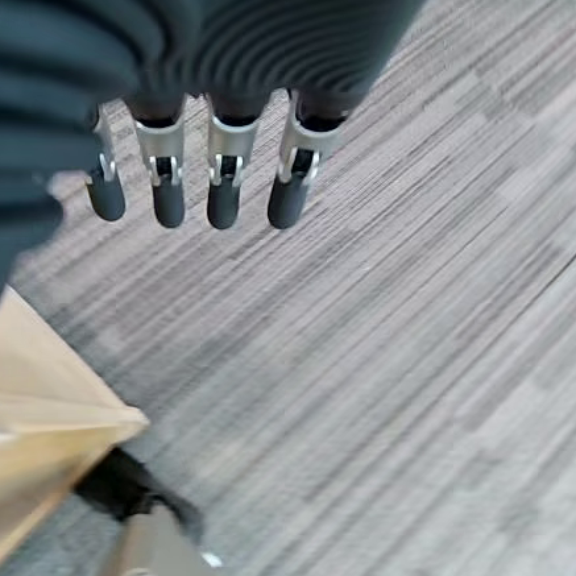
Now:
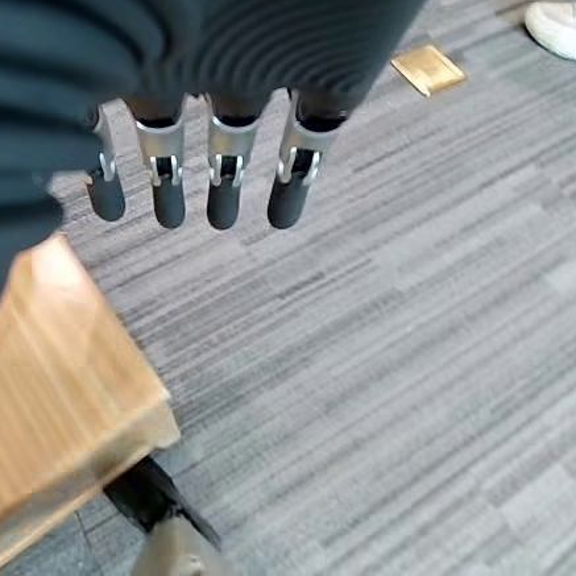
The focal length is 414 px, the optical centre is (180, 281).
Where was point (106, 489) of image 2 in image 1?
[76, 489]
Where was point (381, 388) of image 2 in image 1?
[346, 333]
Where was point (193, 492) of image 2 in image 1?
[168, 473]
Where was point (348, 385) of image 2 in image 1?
[312, 337]
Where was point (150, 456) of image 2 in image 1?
[119, 448]
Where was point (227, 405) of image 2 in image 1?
[192, 379]
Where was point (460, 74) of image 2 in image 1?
out of view
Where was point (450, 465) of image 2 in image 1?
[422, 399]
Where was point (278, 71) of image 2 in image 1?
on the gripper
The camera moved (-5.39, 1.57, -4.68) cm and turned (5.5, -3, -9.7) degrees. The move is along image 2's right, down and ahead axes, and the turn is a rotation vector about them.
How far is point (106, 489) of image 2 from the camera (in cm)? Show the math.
Same point in image 1: (76, 489)
Lens distortion: small
With the camera's turn undone = (76, 489) rotated by (-5.5, 3, 9.7) degrees = (56, 518)
Parallax in x = 56 - 106 = -50 px
Pixels from centre = 56 - 180 = -124 px
Depth = (focal length · move right - pixels from centre · move ahead) / parallax = (414 · (-5.39) - (-124) · (-4.68)) / (-50) = (-2231.46 - 580.32) / (-50) = -2811.78 / (-50) = 56.2 cm
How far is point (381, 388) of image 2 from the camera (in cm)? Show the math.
Same point in image 1: (346, 333)
Lens distortion: small
With the camera's turn undone = (346, 333) rotated by (-5.5, 3, 9.7) degrees = (360, 406)
Parallax in x = 360 - 381 = -21 px
Pixels from centre = 360 - 180 = 180 px
Depth = (focal length · move right - pixels from centre · move ahead) / parallax = (414 · (-5.39) - 180 · (-4.68)) / (-21) = (-2231.46 - (-842.4)) / (-21) = -1389.06 / (-21) = 66.1 cm
